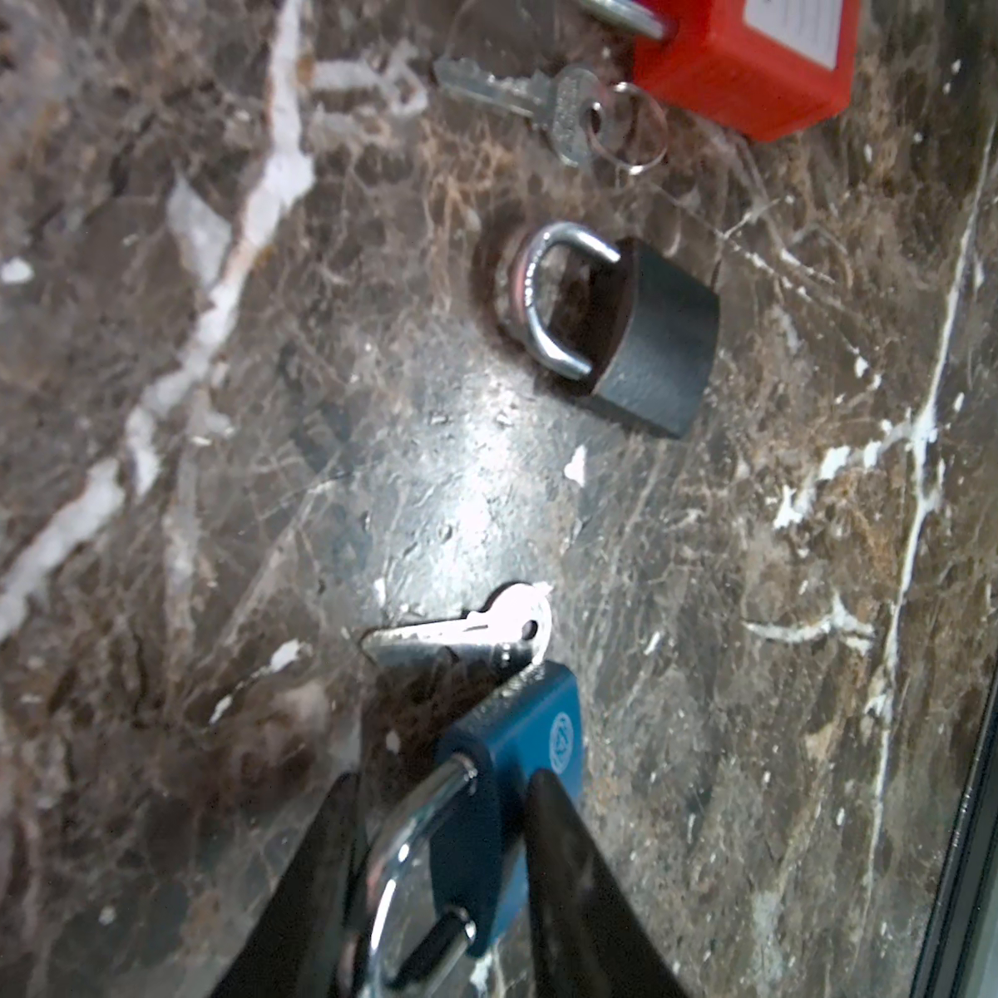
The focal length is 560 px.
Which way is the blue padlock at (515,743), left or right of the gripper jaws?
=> right
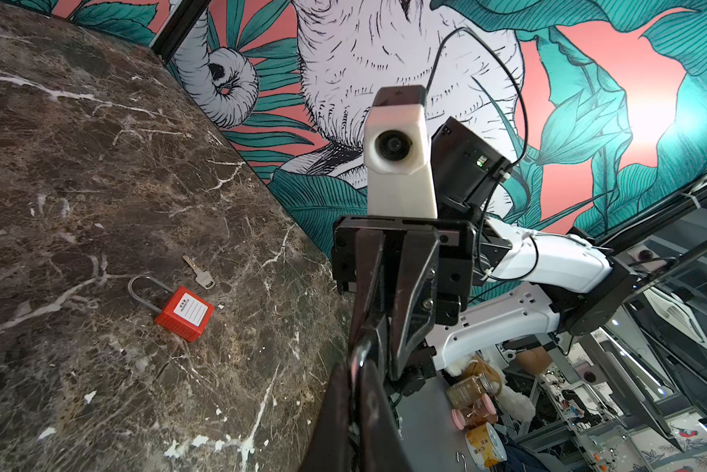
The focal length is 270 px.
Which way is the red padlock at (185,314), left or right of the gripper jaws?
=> left
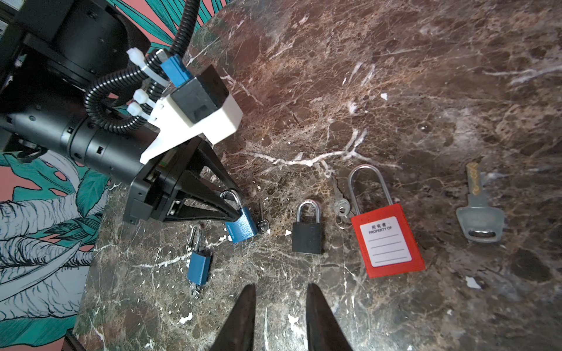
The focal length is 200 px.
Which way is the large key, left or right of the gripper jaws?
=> right
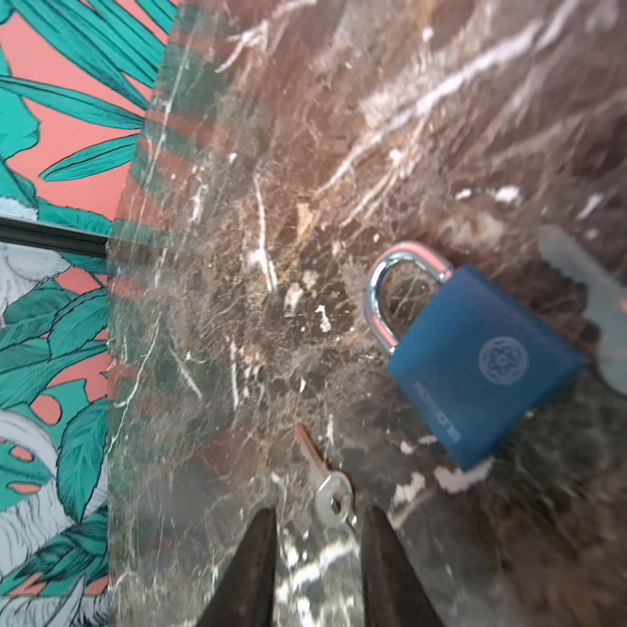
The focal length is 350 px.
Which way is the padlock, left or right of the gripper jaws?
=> right
